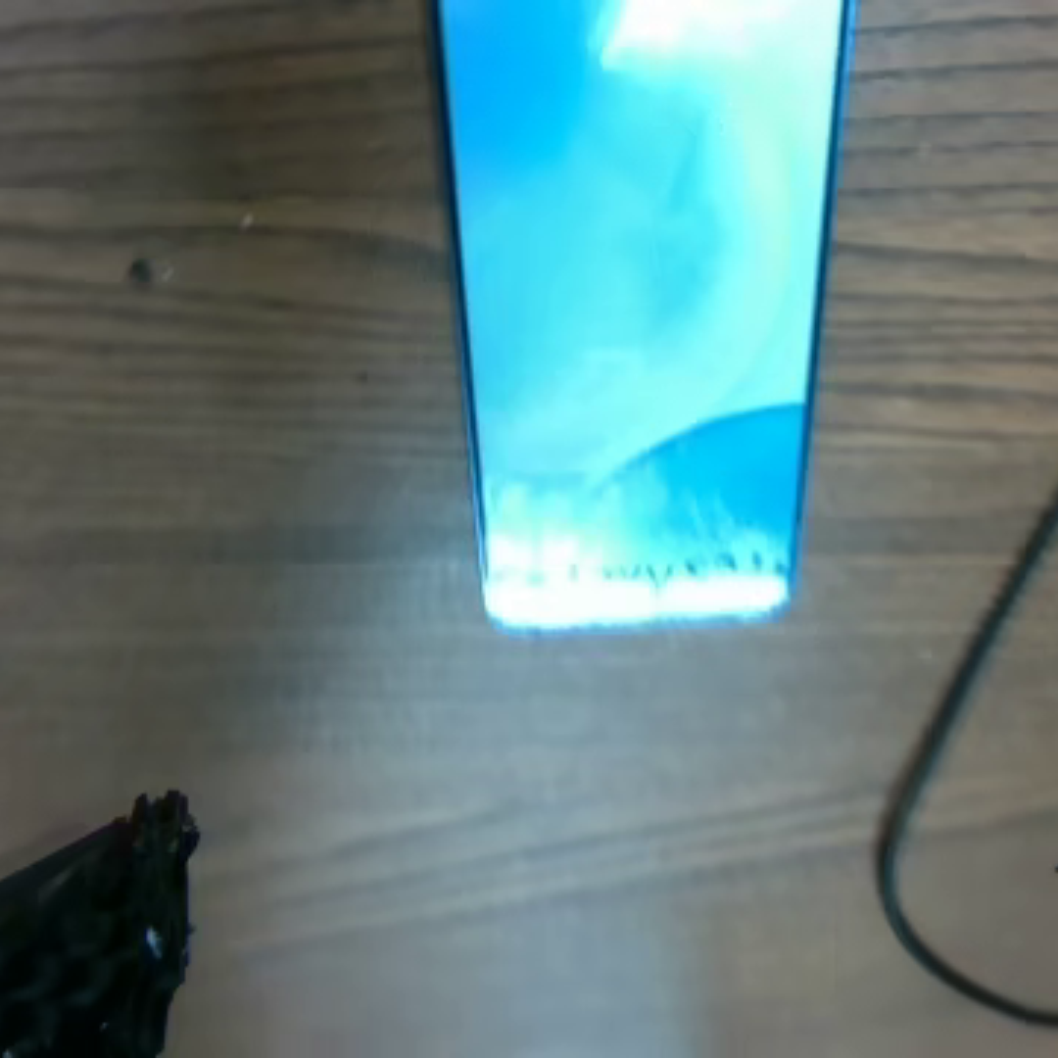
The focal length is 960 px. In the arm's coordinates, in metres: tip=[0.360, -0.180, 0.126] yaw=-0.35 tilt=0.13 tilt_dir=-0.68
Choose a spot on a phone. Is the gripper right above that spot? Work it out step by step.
Phone: at (639, 113)
Where the gripper would land: (575, 410)
Error right in the image ≈ 0.013 m
Error up in the image ≈ 0.059 m
Image right, in the arm's axes = (cos(yaw), sin(yaw)) = (cos(-0.35), sin(-0.35)) = (0.939, -0.343)
Image up, in the arm's axes = (-sin(yaw), cos(yaw)) = (0.343, 0.939)
Move = error right * image right + error up * image up = 0.013 * (0.939, -0.343) + 0.059 * (0.343, 0.939) = (0.032, 0.051) m
New position = tip + move = (0.360, -0.180) + (0.032, 0.051) = (0.392, -0.129) m
Distance to move = sqrt(0.032^2 + 0.051^2) = 0.060 m
Lined up (within 0.02 m)? 0.060 >= 0.02, so no
